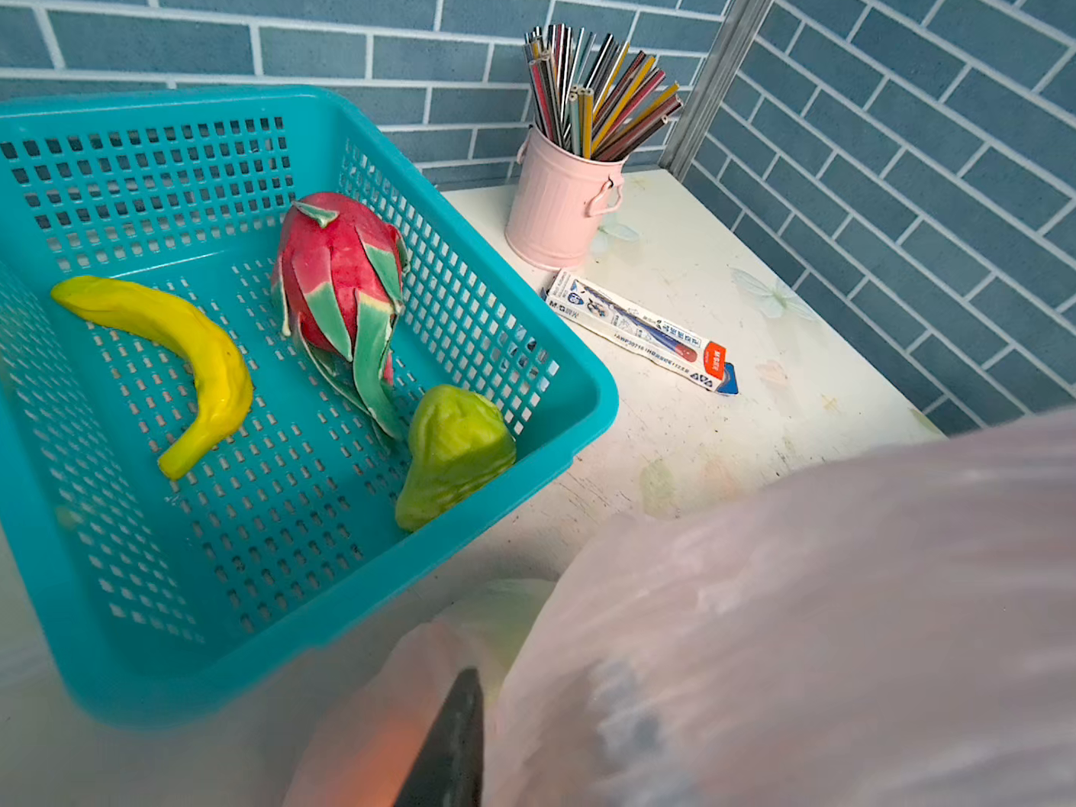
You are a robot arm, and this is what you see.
Question: quick check: the yellow banana or the teal basket closer to cam?
Answer: the teal basket

Question: How much jaw opening does the dragon fruit located at x=343, y=255 require, in inches?
Answer: 3.0 inches

Question: Estimate depth: the green fruit located at x=460, y=442. Use inches.
Answer: 11.8 inches

Question: Find the distance between the dragon fruit located at x=343, y=255 and the camera. Use inches.
Answer: 13.0 inches

